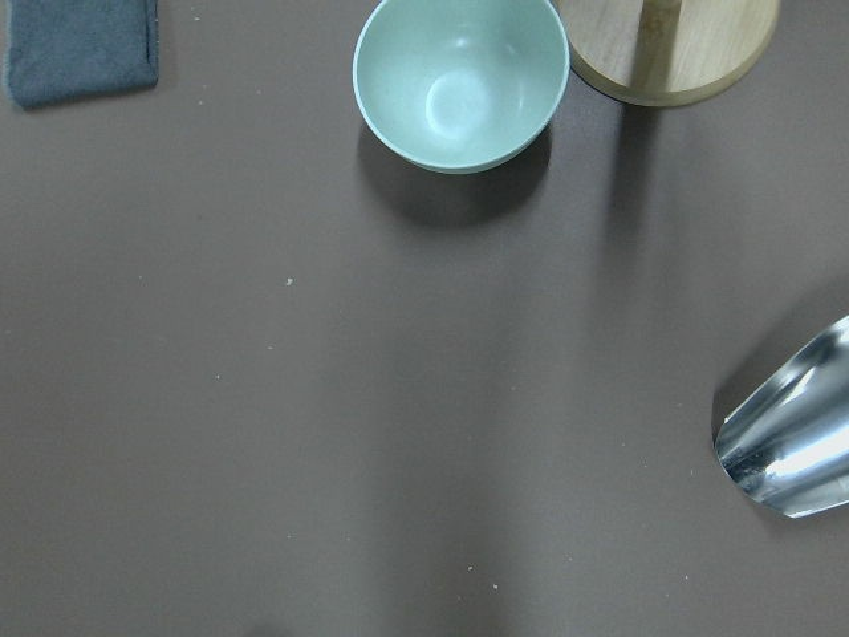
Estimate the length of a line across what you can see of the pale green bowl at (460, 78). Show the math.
Physical span ~ 13.0 cm
Edge pixels: (354, 86), (565, 86)
Span in pixels = 565 - 354 = 211 px
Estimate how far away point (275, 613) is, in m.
0.410
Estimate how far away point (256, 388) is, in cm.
43.0
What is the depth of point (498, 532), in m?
0.397
